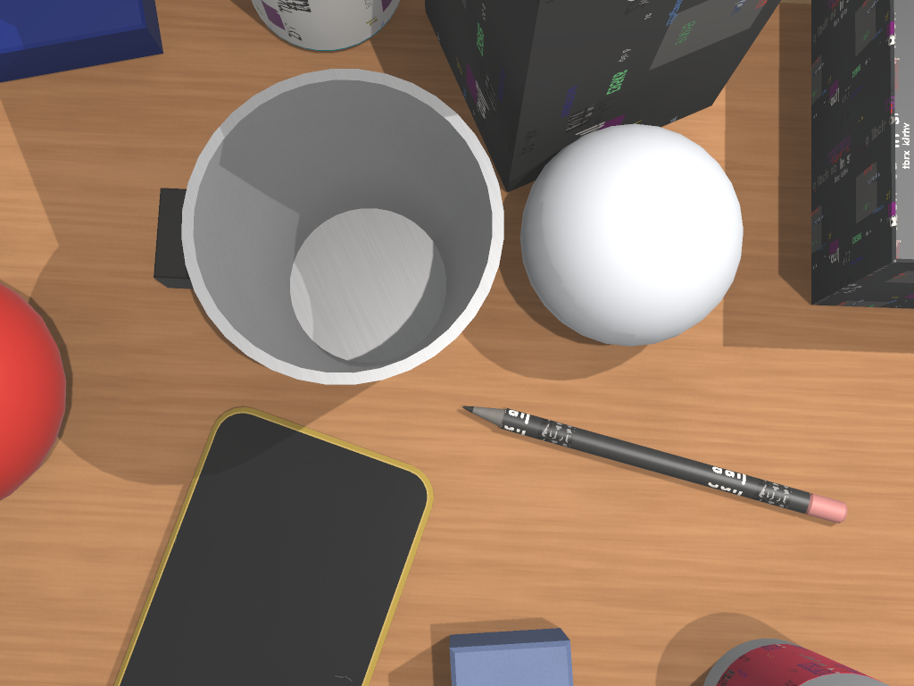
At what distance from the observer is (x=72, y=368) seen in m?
0.39

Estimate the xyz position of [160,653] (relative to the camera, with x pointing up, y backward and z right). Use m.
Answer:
(-0.096, -0.370, -0.092)

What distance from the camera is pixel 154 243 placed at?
1.294ft

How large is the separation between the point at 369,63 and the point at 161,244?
0.308ft

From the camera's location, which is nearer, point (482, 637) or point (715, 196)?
point (715, 196)

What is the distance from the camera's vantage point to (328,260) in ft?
1.28

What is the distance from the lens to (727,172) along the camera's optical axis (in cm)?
39.8

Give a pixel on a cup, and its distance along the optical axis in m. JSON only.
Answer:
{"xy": [343, 226], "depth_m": 0.391}

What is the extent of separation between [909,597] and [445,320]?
6.90 inches

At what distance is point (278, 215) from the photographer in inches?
14.21

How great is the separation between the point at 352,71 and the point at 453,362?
0.381 feet

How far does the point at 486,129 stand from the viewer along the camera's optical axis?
381mm

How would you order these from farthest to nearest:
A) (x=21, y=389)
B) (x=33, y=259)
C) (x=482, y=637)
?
(x=33, y=259), (x=482, y=637), (x=21, y=389)

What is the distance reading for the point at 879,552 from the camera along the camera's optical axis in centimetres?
38.2

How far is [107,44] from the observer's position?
386 millimetres

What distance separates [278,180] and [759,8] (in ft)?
0.46

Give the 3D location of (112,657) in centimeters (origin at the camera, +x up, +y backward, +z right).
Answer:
(-10.0, -37.8, -10.9)

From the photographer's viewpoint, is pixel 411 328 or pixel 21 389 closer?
pixel 21 389
